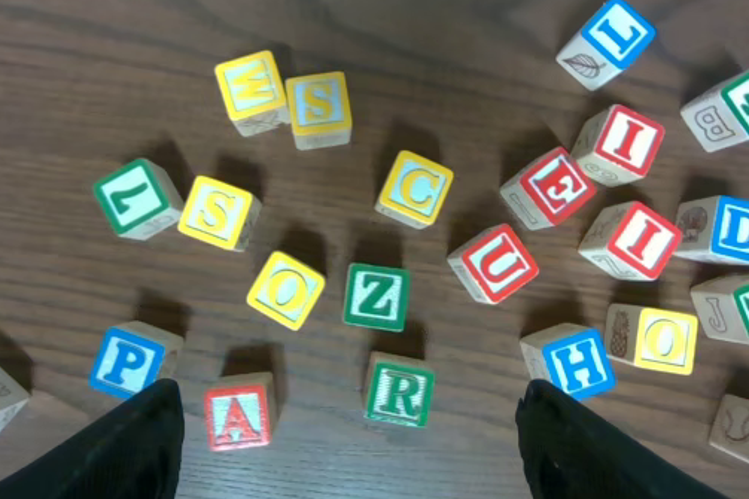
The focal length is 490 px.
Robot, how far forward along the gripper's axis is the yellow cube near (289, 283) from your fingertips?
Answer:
Approx. 13 cm
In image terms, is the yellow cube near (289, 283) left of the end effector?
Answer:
Yep
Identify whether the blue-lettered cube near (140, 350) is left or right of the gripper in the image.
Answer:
Left
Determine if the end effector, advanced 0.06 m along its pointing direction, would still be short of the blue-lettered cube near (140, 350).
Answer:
Yep
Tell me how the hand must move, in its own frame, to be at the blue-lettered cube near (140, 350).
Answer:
Left by 10 cm, down by 8 cm and forward by 11 cm
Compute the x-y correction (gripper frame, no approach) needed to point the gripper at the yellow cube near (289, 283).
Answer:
Left by 3 cm and down by 5 cm
